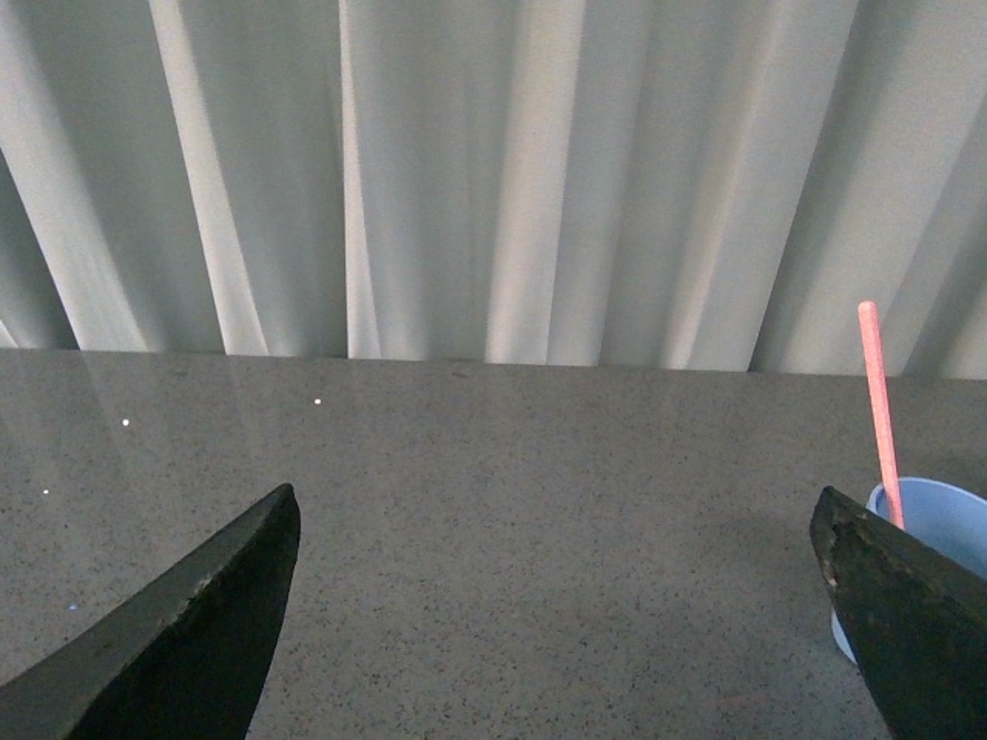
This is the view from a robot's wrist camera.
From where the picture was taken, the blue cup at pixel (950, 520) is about 35.2cm away.
